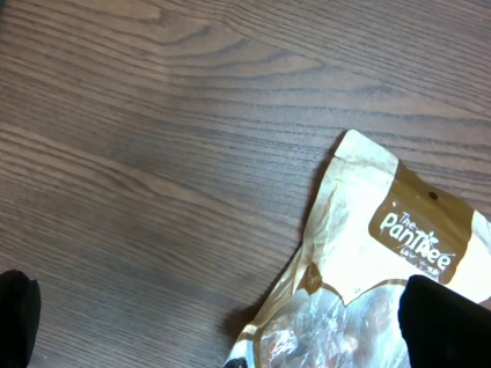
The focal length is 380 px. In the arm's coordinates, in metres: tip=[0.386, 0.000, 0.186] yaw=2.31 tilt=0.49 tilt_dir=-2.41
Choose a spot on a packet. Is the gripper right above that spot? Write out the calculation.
Packet: pixel (391, 230)
Going straight down, the gripper lands at: (210, 212)
Error right in the image ≈ 0.126 m
Error up in the image ≈ -0.008 m
Image right, in the arm's axes = (cos(yaw), sin(yaw)) = (cos(2.31), sin(2.31)) = (-0.674, 0.739)
Image up, in the arm's axes = (-sin(yaw), cos(yaw)) = (-0.739, -0.674)
Move = error right × image right + error up × image up = 0.126 × (-0.674, 0.739) + (-0.008) × (-0.739, -0.674) = (-0.079, 0.099) m
Goal = tip + move = (0.386, 0.000) + (-0.079, 0.099) = (0.307, 0.099) m
Distance to move = √((-0.079)² + 0.099²) = 0.127 m
Lined up (within 0.02 m)? 0.127 ≥ 0.02, so no
